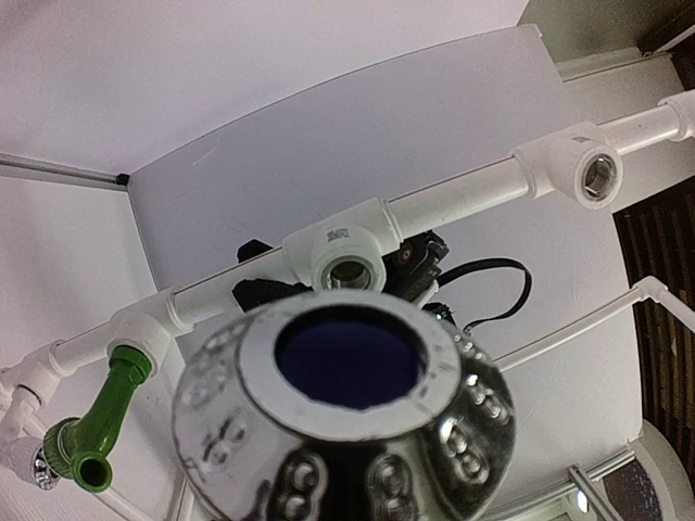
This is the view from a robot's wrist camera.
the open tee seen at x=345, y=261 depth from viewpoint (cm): 19.4
